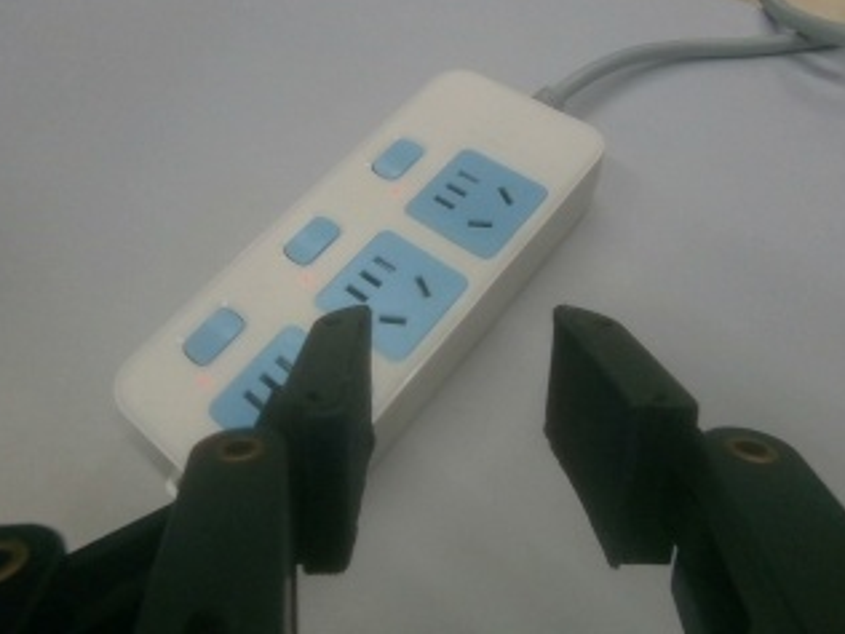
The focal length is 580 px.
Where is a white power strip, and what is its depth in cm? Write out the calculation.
Location: (421, 234)
Edges: (297, 205), (448, 368)
Apparent size = √((448 - 297)² + (368 - 205)²) = 222 px
Real size ≈ 7.2 cm
Depth = focal length · real size / apparent size = 580 · 7.2 / 222 = 18.8 cm
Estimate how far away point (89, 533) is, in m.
0.172
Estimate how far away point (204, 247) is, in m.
0.221
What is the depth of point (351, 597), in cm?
15.8
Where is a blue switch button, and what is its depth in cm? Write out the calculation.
Location: (225, 325)
Edges: (190, 359), (235, 313)
Apparent size = √((235 - 190)² + (359 - 313)²) = 64 px
Real size ≈ 1.8 cm
Depth = focal length · real size / apparent size = 580 · 1.8 / 64 = 16.3 cm
